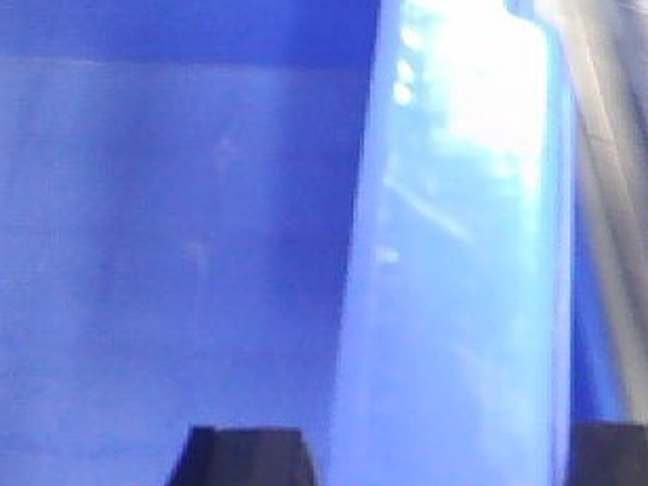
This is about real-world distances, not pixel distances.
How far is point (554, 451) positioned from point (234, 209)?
0.703 ft

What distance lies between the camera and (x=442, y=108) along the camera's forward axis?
0.358ft

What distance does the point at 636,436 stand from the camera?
107 millimetres

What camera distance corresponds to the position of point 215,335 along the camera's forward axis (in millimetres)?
288

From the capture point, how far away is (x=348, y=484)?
0.099 metres

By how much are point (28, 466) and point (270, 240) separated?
0.285 ft

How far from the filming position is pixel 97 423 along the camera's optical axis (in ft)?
0.912

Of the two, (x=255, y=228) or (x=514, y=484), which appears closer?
(x=514, y=484)

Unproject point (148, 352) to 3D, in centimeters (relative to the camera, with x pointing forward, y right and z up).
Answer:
(28.5, -4.6, -2.9)

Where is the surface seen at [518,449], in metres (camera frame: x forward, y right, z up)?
(0.100, 0.019, -0.020)

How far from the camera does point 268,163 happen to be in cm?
31.1

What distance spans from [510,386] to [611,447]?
1.3 centimetres

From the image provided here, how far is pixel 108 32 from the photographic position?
0.302 meters

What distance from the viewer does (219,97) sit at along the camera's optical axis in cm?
31.3

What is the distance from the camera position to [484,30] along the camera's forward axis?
11.6cm

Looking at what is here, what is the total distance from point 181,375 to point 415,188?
179 mm

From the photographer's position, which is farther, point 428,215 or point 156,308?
point 156,308

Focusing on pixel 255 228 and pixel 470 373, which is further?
pixel 255 228

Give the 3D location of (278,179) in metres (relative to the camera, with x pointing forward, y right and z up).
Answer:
(0.311, -0.013, 0.019)

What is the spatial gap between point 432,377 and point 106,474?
18.6cm
